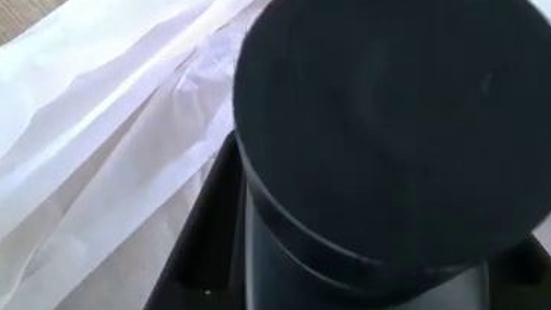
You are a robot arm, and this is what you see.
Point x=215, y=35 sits 0.212 meters from the camera.
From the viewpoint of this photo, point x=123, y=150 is 0.199 meters away.
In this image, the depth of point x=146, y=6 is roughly 0.184 meters.
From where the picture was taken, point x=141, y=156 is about 0.200 meters away.
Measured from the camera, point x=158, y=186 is 0.198 meters away.
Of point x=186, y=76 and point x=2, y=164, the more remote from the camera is point x=186, y=76.
